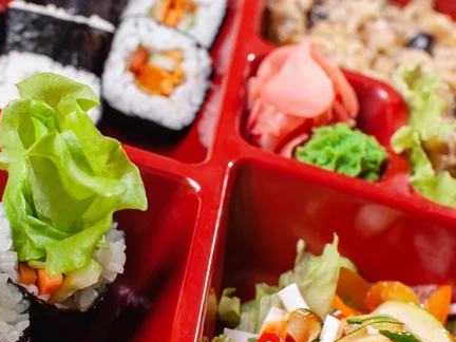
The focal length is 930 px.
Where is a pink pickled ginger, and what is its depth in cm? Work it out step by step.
Pixel: (297, 96)
Endpoints: (246, 129), (340, 70)
Size in the image = sqrt((340 - 246)^2 + (129 - 70)^2) = 111 px
True size: about 4.0 cm
Depth = focal length * true size / size in the image = 930 * 4.0 / 111 = 33.5 cm
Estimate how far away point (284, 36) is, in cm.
39.2
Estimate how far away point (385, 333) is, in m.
0.256
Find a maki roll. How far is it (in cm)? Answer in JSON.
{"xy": [59, 207], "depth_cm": 25.0}
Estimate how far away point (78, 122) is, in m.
0.241
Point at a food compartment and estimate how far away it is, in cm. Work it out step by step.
Pixel: (368, 119)
Endpoints: (244, 73), (406, 162)
Size in the image = sqrt((406 - 244)^2 + (162 - 73)^2) = 185 px
True size: about 6.9 cm
Depth = focal length * true size / size in the image = 930 * 6.9 / 185 = 34.7 cm
